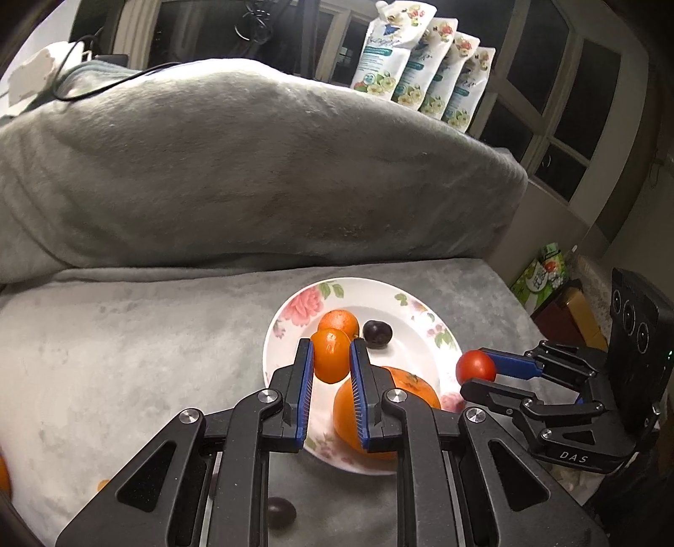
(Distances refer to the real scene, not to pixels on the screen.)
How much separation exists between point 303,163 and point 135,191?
14.7 centimetres

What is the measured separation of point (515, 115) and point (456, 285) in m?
1.545

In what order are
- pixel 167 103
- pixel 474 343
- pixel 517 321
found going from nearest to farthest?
pixel 167 103, pixel 474 343, pixel 517 321

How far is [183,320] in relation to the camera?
202mm

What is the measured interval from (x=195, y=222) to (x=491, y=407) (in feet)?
0.882

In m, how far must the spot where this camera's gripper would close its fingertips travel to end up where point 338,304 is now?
0.111

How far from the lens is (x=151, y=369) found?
0.161 meters

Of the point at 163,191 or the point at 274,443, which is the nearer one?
the point at 274,443

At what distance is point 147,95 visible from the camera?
117 mm

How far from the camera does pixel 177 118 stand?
0.450ft

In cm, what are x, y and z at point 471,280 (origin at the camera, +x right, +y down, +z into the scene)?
(21.9, 0.2, 36.7)

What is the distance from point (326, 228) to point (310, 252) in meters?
0.033

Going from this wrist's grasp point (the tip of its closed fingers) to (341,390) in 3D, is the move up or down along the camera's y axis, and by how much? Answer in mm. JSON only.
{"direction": "down", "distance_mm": 37}

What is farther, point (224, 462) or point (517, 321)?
point (517, 321)

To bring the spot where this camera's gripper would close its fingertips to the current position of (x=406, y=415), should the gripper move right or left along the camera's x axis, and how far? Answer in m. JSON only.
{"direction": "right", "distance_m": 0.023}

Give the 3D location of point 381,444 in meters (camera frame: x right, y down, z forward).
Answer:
(0.015, 0.050, 0.067)

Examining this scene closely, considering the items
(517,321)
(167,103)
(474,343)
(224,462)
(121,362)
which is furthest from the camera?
(517,321)

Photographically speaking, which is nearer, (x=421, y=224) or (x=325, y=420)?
(x=325, y=420)

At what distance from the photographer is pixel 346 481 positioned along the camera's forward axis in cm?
14.4

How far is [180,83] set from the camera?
12.6cm

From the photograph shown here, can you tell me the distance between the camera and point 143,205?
0.557 ft

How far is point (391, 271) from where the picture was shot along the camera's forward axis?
12.98 inches

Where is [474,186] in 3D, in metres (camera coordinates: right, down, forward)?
(0.199, -0.130, 0.306)

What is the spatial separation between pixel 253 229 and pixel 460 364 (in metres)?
0.209

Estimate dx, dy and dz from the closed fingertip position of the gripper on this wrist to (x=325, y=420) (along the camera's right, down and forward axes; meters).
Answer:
(-0.004, 0.066, 0.036)

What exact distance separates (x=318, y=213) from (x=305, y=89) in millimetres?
121

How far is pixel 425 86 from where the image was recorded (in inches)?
13.12
